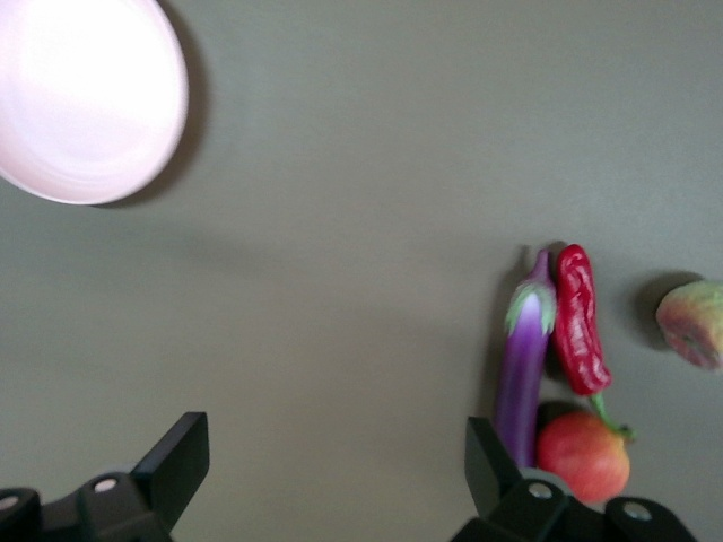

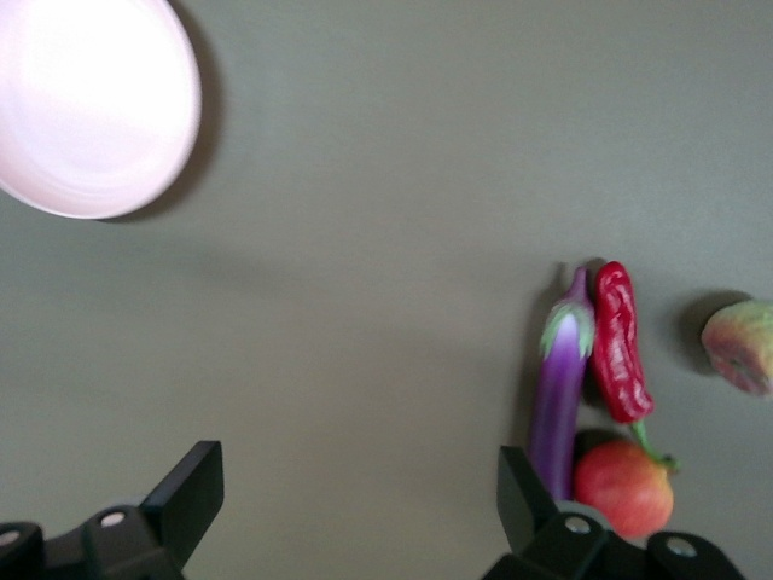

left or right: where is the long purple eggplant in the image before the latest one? Right.
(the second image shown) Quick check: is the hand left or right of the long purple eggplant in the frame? Left.
